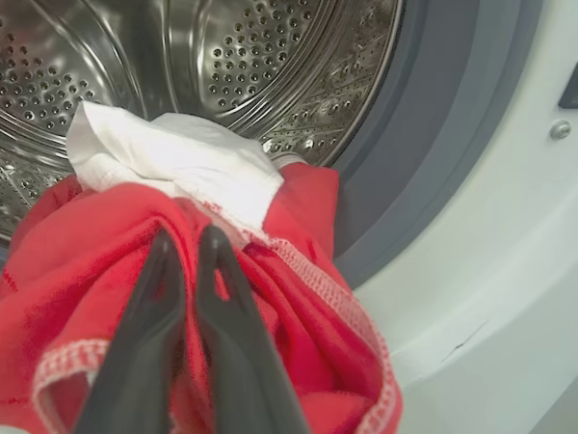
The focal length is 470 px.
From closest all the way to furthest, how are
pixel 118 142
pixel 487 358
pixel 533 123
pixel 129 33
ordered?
1. pixel 118 142
2. pixel 533 123
3. pixel 487 358
4. pixel 129 33

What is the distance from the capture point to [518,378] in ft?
1.116

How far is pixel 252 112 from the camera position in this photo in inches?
22.69

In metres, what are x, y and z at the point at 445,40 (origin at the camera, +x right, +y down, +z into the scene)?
(0.064, -0.074, 0.208)

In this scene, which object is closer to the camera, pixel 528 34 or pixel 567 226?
pixel 528 34

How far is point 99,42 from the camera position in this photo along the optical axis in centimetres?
48.7

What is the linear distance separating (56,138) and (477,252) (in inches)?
18.29

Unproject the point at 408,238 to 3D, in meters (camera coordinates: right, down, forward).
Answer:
(0.060, 0.011, 0.258)

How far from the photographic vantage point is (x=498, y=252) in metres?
0.281

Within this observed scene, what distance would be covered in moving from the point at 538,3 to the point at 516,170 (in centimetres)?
8.0

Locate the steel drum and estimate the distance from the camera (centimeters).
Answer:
(7, 38), 45.3 centimeters

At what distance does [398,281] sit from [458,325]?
51 millimetres

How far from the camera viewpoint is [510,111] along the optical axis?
228 mm

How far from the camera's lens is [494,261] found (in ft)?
0.933

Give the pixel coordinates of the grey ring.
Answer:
[469,67]

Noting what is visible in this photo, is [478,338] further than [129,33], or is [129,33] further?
[129,33]

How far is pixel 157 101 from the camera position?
54.9 cm

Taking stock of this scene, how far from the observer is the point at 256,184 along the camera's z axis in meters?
0.176

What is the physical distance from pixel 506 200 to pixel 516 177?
0.013 meters
